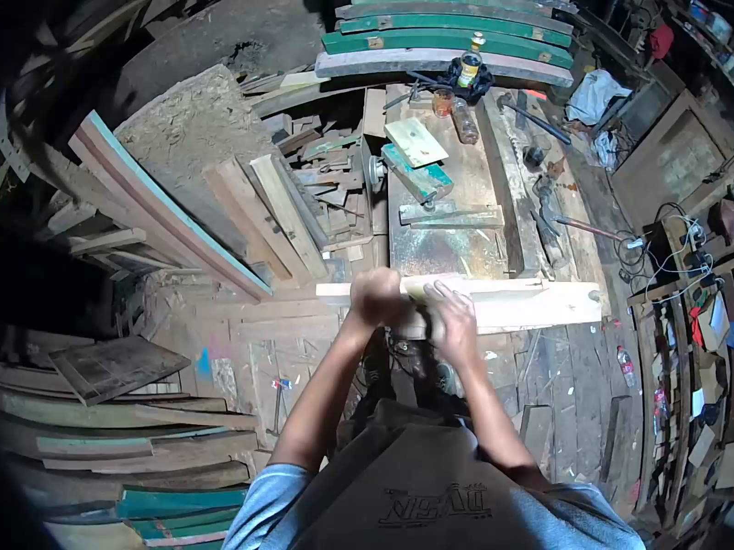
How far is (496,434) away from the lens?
378 millimetres

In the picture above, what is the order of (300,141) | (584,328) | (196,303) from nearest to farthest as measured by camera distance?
(300,141) → (584,328) → (196,303)

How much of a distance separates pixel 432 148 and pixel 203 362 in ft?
5.448

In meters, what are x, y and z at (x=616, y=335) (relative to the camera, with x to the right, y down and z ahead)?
(1.503, 0.384, 1.184)

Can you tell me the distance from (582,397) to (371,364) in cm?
123.9

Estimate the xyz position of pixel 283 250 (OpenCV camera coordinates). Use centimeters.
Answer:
(-38.1, -10.8, 123.8)

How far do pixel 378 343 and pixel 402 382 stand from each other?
0.236 meters

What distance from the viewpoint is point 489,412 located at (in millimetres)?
405

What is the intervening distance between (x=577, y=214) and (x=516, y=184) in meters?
0.268

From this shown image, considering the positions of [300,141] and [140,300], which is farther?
[140,300]

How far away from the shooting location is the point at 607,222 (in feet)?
4.517

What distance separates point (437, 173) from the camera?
2.282ft

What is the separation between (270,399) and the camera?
141.9 cm

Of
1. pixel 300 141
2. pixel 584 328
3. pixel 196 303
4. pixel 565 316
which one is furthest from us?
pixel 196 303

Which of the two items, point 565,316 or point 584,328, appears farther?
point 584,328

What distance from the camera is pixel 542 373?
1242 millimetres

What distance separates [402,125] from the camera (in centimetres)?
73.5

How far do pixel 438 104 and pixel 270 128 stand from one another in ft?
2.406

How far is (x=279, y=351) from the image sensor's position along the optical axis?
1.462 meters

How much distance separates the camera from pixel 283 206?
1044 mm

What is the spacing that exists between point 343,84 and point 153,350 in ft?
5.985

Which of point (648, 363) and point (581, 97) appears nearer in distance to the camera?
point (648, 363)

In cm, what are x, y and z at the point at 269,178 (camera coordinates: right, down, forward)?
(-35.7, -34.3, 93.5)
